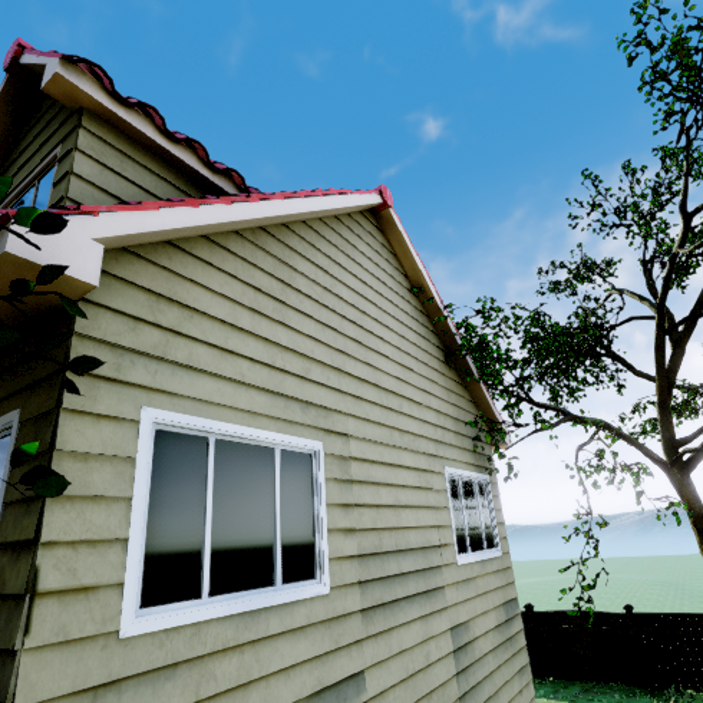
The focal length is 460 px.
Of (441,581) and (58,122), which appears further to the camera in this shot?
(441,581)

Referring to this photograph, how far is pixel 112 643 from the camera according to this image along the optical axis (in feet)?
8.50

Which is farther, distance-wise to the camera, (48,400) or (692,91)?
(692,91)

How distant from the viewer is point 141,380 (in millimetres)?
3201

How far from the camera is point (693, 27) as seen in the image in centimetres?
744

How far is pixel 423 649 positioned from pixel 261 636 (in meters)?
2.66

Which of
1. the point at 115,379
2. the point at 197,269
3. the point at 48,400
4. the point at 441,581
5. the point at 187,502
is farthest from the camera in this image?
the point at 441,581

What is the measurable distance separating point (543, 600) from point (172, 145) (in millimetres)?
33383

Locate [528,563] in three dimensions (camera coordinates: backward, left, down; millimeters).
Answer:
(-64156, -25158, 30129)

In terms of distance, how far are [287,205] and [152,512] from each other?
324cm

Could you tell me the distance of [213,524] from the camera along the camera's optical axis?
342 cm

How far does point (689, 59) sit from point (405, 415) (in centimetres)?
696

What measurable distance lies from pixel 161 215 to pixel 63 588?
2482mm

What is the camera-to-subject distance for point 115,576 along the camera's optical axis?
2.70 meters

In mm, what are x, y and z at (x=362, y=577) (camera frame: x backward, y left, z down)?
(-4610, -110, 2311)

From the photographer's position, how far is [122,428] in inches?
118

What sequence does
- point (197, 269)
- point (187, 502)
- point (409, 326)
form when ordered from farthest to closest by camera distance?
point (409, 326), point (197, 269), point (187, 502)

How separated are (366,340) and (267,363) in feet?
6.54

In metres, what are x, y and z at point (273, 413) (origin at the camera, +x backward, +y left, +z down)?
(-4.20, 0.72, 0.58)

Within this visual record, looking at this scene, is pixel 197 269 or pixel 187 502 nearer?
pixel 187 502

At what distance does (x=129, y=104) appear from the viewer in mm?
4150

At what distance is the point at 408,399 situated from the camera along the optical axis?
261 inches

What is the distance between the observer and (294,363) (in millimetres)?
4680
